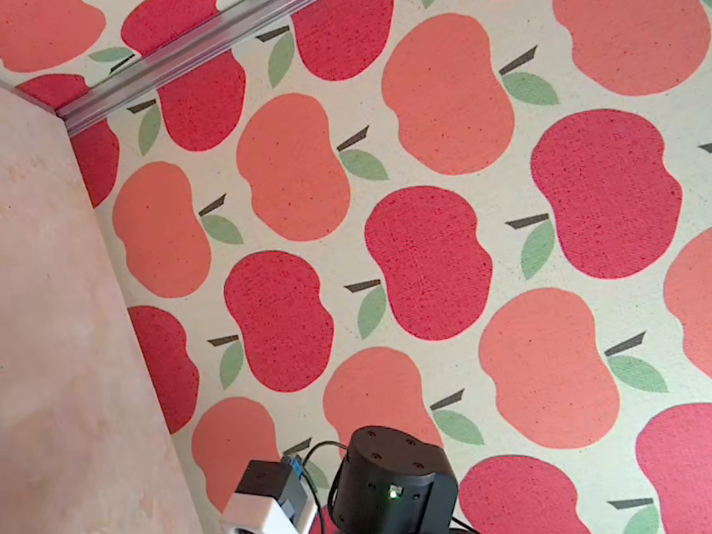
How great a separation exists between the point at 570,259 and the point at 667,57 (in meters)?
0.228

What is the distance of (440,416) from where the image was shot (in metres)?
0.820

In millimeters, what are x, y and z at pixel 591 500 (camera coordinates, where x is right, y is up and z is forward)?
(272, -272, 819)

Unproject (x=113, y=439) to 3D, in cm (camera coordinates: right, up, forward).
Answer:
(-25.4, -17.1, 57.3)

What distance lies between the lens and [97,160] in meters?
0.829

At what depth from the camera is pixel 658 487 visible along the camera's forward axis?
32.24 inches

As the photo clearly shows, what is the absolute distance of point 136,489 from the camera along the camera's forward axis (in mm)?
589

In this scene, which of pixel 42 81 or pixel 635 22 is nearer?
pixel 42 81

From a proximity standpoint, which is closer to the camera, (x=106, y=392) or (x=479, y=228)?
(x=106, y=392)

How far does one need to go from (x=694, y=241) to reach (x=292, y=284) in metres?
0.451

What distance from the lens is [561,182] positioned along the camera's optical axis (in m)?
0.827

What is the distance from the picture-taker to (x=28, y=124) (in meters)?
0.637

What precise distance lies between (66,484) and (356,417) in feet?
1.431

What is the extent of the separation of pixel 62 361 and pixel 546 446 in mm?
600

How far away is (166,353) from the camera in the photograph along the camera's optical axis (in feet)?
2.694

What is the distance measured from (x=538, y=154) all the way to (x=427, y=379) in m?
0.286

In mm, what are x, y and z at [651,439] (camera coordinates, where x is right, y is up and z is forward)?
(328, -197, 820)

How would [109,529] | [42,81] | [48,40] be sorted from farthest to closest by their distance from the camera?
[42,81] > [48,40] > [109,529]

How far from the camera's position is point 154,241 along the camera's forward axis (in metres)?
0.825

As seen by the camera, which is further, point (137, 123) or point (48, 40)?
point (137, 123)

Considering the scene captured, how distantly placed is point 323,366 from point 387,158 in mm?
267

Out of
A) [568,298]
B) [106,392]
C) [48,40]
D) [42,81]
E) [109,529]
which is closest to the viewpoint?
[109,529]

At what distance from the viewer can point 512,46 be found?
2.731 feet
